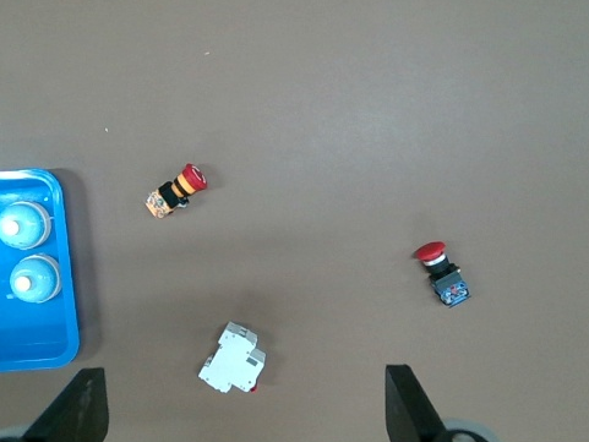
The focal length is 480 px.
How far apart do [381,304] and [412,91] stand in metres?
0.280

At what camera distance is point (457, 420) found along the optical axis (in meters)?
0.647

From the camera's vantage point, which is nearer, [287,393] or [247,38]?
[247,38]

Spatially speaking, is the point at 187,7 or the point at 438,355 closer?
the point at 187,7

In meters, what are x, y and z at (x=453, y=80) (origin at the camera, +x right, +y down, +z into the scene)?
(0.203, -0.180, 0.604)

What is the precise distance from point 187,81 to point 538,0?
456 mm

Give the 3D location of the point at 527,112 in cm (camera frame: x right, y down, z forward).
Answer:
(29.6, -13.9, 60.6)

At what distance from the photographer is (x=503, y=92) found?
0.604 metres

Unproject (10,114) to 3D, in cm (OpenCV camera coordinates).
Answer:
(-38.2, -14.3, 61.5)

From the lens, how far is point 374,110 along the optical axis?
0.609 m

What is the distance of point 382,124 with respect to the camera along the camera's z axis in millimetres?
610

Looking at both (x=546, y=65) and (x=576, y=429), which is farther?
(x=576, y=429)

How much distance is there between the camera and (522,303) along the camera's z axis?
63.1 cm

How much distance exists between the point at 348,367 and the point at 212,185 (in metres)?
0.303

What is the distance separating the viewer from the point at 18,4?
0.600 meters

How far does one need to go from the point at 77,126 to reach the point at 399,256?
460 mm

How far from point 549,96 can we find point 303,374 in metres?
0.482

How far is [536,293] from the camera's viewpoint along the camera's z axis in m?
0.630

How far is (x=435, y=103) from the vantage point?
607 mm

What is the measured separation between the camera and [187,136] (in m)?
0.615

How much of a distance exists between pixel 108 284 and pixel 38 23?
36.0 centimetres
